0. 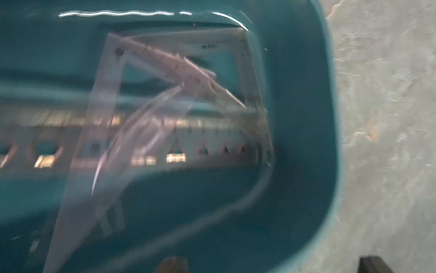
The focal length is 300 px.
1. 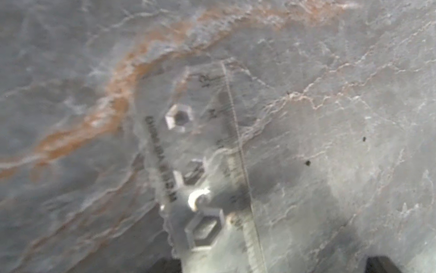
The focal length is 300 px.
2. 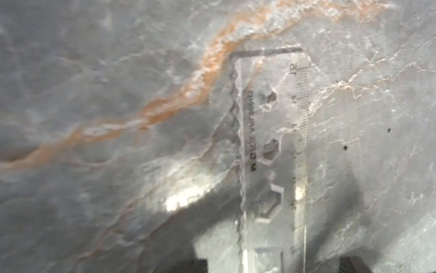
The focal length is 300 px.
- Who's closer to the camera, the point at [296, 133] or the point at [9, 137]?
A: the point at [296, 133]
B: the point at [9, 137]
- B
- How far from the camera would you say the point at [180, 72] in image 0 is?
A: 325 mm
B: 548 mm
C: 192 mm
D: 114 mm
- C
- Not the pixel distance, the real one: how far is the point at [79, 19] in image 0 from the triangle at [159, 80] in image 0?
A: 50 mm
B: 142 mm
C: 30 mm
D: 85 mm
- A
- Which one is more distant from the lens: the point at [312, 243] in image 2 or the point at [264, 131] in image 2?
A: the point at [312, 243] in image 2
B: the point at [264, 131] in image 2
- A
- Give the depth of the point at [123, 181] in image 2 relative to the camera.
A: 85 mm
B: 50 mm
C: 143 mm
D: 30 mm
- A
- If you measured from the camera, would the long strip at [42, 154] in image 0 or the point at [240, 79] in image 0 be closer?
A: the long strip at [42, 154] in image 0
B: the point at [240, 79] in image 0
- A
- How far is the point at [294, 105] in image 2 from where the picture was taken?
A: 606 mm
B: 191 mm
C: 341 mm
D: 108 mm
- D
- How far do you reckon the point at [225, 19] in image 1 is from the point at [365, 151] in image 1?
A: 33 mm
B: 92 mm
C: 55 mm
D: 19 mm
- B
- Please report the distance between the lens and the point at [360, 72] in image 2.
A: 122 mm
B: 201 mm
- A
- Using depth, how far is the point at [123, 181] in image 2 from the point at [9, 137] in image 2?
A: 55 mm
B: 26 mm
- B
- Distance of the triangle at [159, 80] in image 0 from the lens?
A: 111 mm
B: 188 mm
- B
